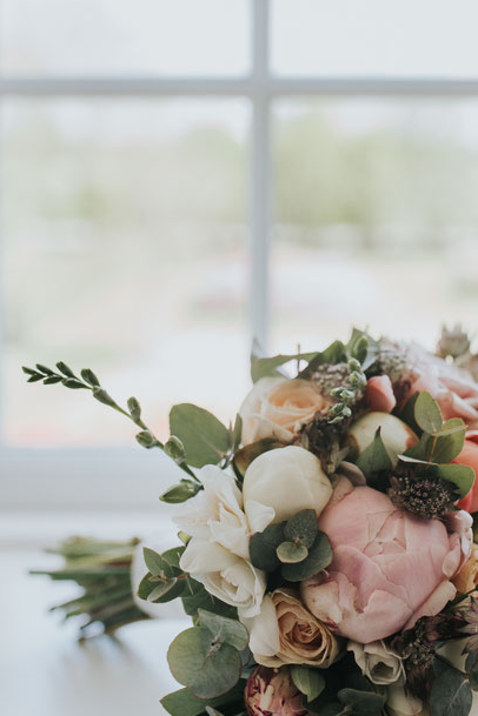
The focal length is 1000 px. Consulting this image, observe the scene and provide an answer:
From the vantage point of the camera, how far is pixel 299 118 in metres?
1.36

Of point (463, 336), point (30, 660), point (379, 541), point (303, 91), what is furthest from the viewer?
point (303, 91)

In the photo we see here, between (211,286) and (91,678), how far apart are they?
61cm

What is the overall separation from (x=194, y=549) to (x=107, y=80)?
0.87 m

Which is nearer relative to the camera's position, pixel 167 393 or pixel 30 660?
pixel 30 660

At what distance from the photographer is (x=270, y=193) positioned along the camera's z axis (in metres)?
1.36

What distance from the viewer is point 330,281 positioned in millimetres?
1418

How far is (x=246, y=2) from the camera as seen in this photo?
4.40 feet

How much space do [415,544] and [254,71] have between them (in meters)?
0.87

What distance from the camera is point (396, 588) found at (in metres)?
0.63

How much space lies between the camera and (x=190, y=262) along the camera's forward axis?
1421mm

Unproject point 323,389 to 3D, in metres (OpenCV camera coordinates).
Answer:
(0.06, 0.02, 0.71)

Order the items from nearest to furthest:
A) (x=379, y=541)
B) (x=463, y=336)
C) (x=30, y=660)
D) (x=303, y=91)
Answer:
(x=379, y=541) → (x=463, y=336) → (x=30, y=660) → (x=303, y=91)

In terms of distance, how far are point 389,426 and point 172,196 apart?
792 mm

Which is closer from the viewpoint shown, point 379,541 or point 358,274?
point 379,541

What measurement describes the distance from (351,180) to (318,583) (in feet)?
2.78

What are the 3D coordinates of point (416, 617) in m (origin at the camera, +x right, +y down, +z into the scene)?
(0.11, 0.17, 0.64)

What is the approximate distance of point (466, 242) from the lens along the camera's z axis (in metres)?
1.40

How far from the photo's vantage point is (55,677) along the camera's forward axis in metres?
0.98

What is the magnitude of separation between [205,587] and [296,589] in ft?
0.20

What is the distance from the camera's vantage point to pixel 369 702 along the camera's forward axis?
64 centimetres

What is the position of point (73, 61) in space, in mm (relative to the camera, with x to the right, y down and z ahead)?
(-229, -411, 1370)

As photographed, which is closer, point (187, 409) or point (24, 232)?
point (187, 409)
